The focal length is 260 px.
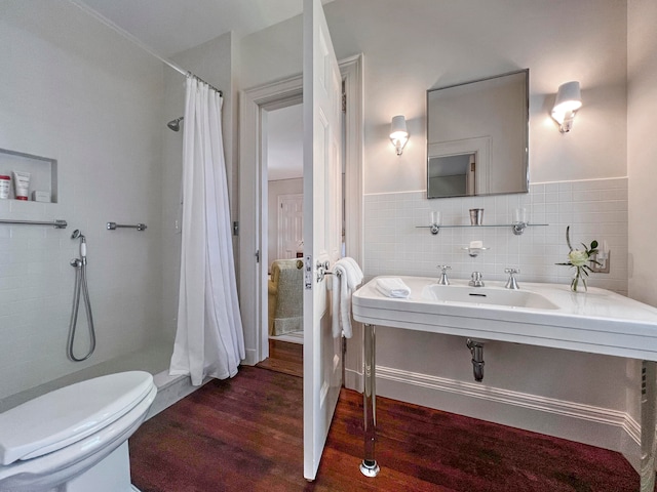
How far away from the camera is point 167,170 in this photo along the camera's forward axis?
2348 millimetres

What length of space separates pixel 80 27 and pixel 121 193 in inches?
45.3

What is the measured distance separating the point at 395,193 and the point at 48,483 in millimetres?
1801

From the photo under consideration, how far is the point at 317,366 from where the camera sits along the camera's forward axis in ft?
3.58

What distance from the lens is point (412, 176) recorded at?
1.58 metres

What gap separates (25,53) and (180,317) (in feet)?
6.15

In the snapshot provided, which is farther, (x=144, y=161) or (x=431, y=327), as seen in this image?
(x=144, y=161)

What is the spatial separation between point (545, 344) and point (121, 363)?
255 centimetres

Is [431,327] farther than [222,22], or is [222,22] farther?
[222,22]

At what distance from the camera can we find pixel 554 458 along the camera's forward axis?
45.9 inches

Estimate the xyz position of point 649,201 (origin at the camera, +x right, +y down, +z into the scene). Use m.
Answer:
(1.33, -0.19, 1.07)

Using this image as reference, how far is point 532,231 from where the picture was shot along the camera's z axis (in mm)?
1341

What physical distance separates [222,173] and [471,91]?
5.55 feet

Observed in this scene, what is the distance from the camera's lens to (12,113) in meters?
1.54

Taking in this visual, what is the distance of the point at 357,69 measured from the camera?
5.48 ft

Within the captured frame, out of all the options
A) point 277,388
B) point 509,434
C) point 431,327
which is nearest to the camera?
point 431,327

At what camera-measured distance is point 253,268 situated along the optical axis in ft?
6.76

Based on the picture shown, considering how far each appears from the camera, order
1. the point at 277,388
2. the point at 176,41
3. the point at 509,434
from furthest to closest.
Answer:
1. the point at 176,41
2. the point at 277,388
3. the point at 509,434

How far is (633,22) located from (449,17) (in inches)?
31.8

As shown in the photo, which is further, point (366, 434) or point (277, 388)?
point (277, 388)

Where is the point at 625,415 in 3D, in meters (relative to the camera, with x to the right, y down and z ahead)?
(1.36, 0.78, 1.18)

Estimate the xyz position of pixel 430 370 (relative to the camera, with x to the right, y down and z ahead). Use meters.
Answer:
(0.61, 0.75, 1.54)

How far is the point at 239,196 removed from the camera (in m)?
2.09
